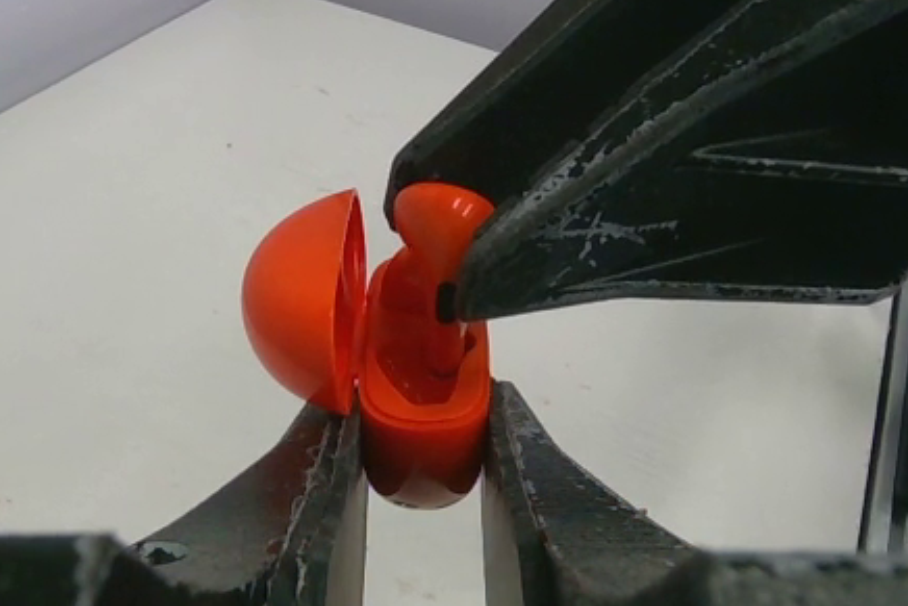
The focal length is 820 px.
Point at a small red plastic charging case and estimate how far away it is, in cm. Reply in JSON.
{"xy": [336, 340], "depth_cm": 11.9}
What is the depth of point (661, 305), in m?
0.565
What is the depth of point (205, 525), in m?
0.082
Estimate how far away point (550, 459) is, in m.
0.103
